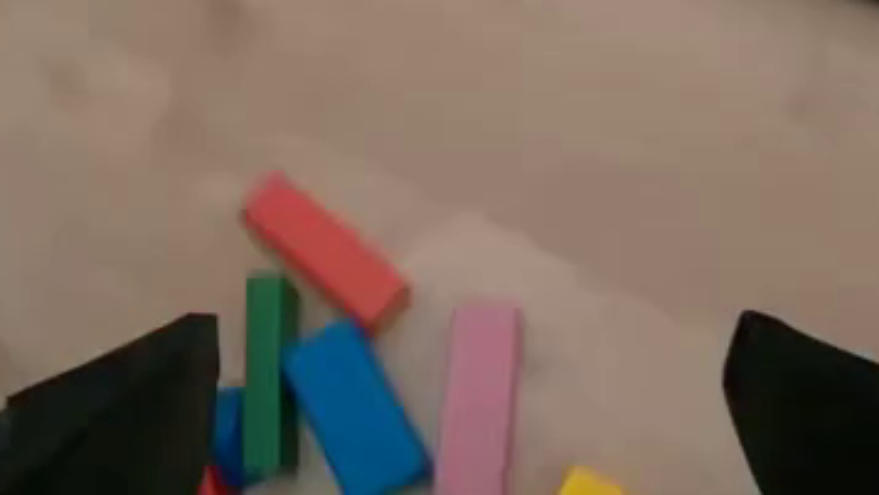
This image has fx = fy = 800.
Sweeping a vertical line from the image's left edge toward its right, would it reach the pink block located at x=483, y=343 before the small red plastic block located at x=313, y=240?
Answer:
No.
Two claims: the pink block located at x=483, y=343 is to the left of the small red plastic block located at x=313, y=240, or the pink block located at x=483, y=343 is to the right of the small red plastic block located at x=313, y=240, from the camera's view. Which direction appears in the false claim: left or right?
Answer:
Left.
